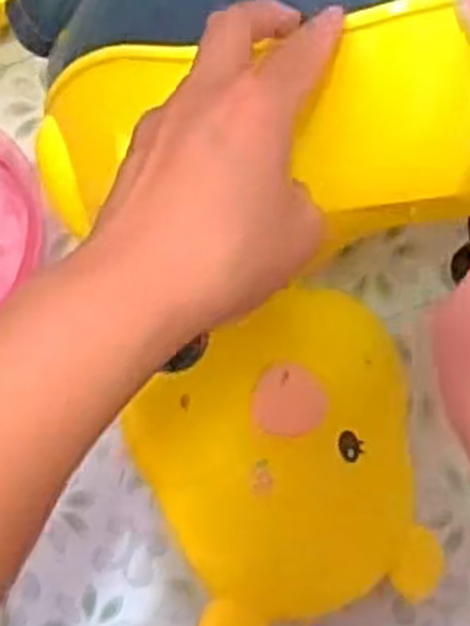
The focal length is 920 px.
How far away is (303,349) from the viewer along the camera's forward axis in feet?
2.076

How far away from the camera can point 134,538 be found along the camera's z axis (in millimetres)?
709

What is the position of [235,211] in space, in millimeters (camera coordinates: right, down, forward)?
(0, -31, 277)

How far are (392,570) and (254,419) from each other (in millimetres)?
143

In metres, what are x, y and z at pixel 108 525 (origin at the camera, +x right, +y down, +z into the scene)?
(-0.098, 0.163, 0.710)

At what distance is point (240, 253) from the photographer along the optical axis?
0.276 metres

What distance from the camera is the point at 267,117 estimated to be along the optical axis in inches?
11.42

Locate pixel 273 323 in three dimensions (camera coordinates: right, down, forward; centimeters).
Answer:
(2.4, 0.7, 61.8)

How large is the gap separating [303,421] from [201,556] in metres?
0.116

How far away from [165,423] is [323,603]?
16.0 cm

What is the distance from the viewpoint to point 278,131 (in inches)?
11.51

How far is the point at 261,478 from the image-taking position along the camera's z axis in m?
0.603

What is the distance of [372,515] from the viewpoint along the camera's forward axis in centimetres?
64.3

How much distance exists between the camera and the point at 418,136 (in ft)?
1.315

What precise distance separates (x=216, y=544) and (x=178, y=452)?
61 mm

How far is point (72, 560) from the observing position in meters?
0.710
